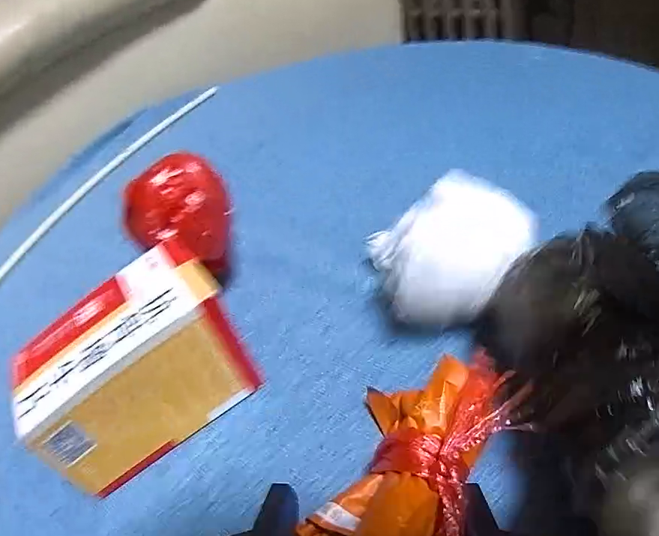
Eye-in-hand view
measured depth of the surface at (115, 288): 16 centimeters.
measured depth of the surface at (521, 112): 30 centimeters.
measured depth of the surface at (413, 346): 16 centimeters.
